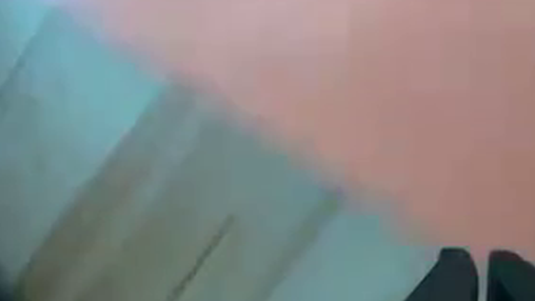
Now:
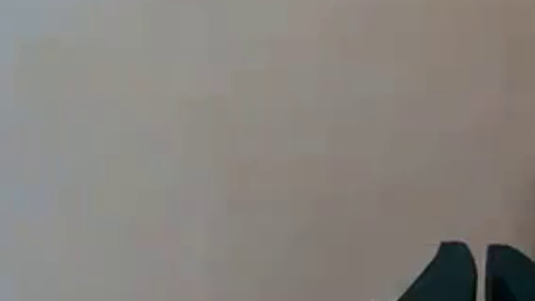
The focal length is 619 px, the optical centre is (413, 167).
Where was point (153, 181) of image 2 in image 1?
out of view
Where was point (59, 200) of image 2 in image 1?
out of view
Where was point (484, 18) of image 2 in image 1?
out of view
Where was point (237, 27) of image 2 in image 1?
out of view
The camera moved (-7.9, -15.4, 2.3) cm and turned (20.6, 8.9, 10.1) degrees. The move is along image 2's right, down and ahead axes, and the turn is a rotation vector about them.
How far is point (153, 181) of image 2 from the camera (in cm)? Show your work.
Match in image 1: out of view, so can't triangulate
Estimated depth ≈ 20.6 cm
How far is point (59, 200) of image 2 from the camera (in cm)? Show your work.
Match in image 1: out of view, so can't triangulate
Estimated depth ≈ 20.8 cm
